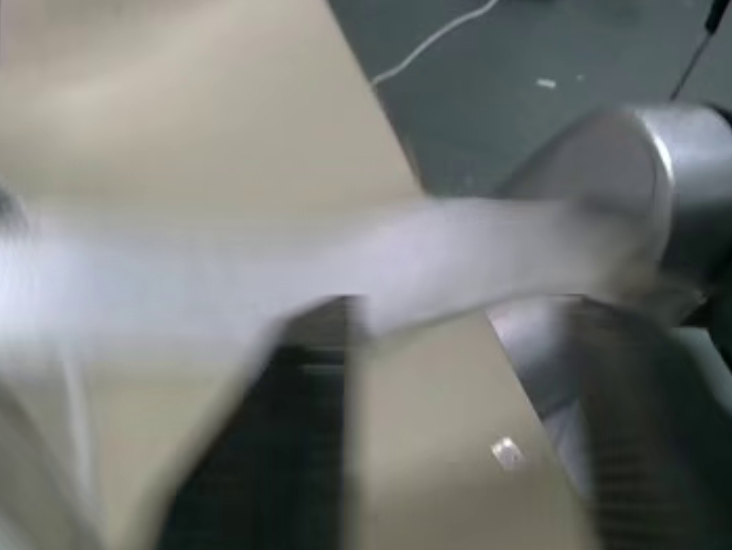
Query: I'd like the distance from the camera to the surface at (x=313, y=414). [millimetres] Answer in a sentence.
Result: Along the camera's viewing axis, the surface at (x=313, y=414) is 74 mm out.
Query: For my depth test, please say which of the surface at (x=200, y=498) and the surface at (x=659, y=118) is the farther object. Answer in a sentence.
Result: Between the surface at (x=200, y=498) and the surface at (x=659, y=118), the object deeper in the scene is the surface at (x=659, y=118).
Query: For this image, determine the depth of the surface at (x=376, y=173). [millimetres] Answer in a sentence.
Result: The z-distance from the camera to the surface at (x=376, y=173) is 180 mm.
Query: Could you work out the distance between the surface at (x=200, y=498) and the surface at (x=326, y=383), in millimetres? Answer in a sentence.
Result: The distance from the surface at (x=200, y=498) to the surface at (x=326, y=383) is 18 mm.
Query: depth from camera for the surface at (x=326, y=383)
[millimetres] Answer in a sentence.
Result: The photo places the surface at (x=326, y=383) at a depth of 79 mm.
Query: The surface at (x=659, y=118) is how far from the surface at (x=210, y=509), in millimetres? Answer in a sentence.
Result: Taking depth into account, the surface at (x=210, y=509) and the surface at (x=659, y=118) are 334 mm apart.
